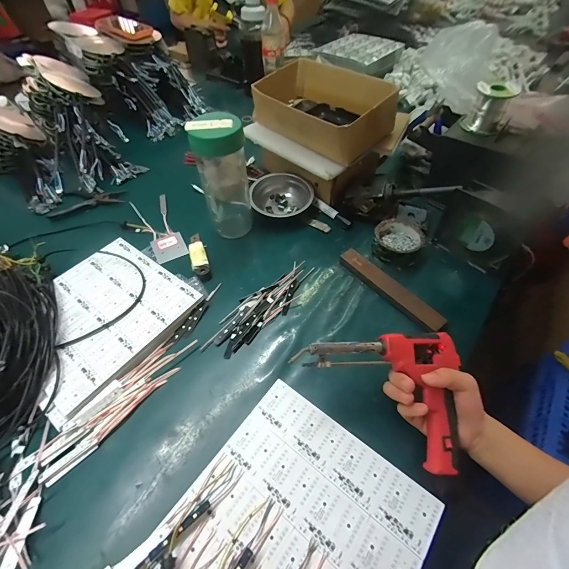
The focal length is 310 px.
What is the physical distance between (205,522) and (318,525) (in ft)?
0.39

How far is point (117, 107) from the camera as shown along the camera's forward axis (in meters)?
0.88

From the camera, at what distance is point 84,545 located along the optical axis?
319 mm

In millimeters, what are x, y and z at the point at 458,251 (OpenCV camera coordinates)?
(308, -58, 542)

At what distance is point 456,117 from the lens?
60.7cm

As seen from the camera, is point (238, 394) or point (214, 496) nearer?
point (214, 496)

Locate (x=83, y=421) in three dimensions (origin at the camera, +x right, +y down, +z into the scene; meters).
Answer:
(-0.248, 0.170, 0.380)

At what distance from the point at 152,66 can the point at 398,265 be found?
85.9 cm

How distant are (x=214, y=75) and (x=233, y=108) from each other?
0.13 m

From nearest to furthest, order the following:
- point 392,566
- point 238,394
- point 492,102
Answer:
point 392,566, point 238,394, point 492,102

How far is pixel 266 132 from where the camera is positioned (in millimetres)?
630

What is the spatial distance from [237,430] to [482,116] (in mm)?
626

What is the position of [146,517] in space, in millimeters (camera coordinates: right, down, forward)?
(-148, 250, 330)

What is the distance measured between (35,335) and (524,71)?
1.48 meters

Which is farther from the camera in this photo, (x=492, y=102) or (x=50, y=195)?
(x=50, y=195)

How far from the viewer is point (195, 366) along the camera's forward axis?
43.6 cm

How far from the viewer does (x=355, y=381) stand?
16.22 inches

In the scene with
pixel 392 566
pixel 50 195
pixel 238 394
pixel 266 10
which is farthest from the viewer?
pixel 266 10

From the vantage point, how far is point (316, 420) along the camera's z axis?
386 mm

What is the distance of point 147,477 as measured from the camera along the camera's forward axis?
354 mm

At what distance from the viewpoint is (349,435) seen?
375 millimetres

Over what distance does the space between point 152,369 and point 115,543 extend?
7.25 inches

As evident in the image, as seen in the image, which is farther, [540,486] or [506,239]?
[506,239]
